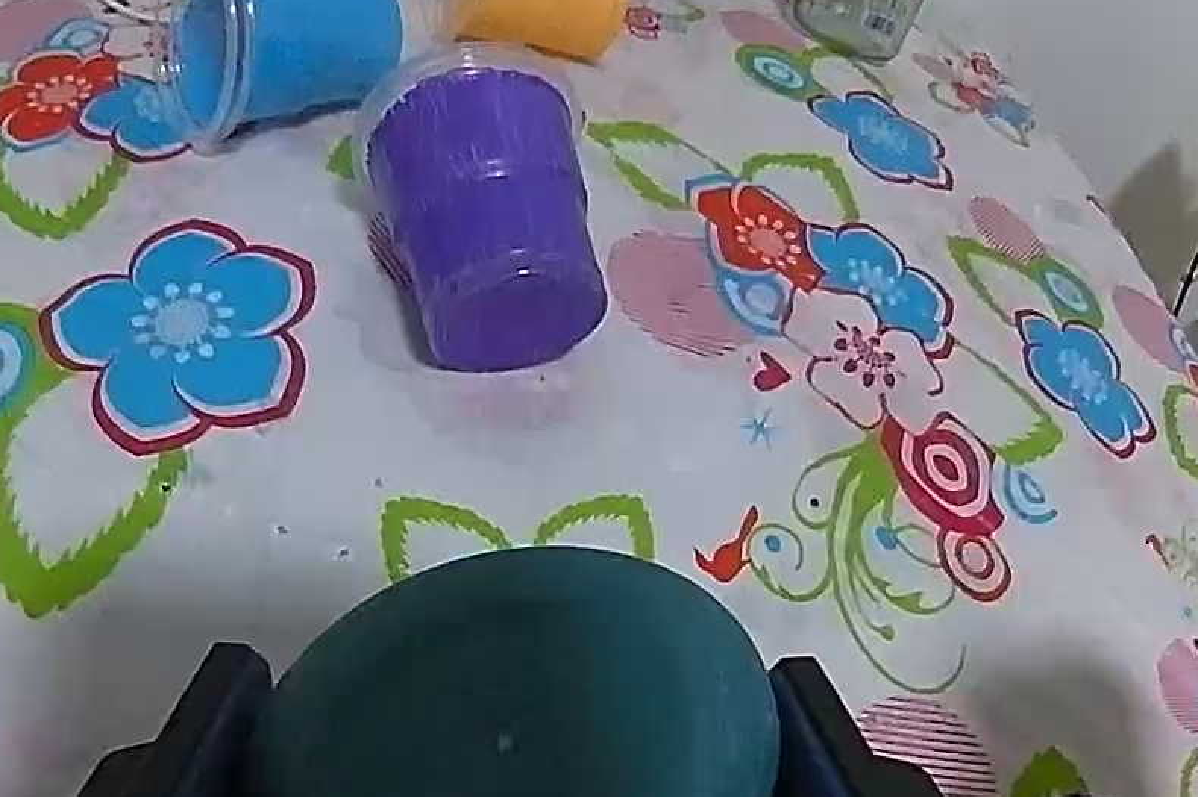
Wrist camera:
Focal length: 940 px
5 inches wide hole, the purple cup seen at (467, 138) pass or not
yes
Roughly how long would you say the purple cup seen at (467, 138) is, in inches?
about 4.0 inches
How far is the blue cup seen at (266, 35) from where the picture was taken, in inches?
about 11.9 inches
